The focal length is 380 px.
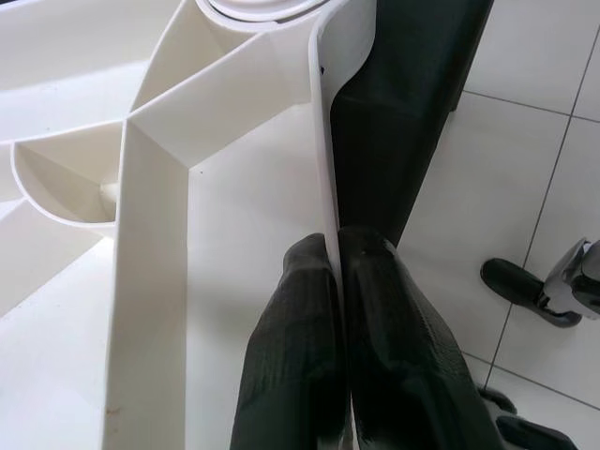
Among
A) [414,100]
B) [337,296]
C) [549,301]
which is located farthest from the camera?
[549,301]

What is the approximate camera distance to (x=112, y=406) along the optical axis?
0.307 feet

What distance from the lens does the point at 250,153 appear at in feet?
0.460

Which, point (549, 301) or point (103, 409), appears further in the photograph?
point (549, 301)

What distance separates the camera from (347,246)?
7.9 cm

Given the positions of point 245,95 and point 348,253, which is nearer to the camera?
point 348,253

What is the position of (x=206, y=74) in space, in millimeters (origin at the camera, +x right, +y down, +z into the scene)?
(-30, -47, 119)

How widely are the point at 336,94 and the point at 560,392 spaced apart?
757 millimetres

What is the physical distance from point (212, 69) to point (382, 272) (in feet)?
0.283

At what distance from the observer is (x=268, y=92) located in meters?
0.130

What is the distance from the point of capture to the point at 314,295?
0.067 metres

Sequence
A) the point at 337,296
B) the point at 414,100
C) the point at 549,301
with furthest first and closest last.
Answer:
the point at 549,301 > the point at 414,100 > the point at 337,296

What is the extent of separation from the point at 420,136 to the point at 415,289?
0.067 m

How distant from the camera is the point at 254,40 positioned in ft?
0.378

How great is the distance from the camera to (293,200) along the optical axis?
12.8 centimetres

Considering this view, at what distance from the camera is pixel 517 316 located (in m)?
0.706

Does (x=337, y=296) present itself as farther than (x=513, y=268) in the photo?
No

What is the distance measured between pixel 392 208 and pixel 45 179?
0.131 metres

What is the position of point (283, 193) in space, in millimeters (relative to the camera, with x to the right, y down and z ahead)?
(-7, -11, 130)

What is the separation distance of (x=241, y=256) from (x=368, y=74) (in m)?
0.073

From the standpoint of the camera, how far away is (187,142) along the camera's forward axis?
0.139 metres

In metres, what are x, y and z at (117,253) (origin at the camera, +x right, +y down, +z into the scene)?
(-0.053, 0.008, 0.110)
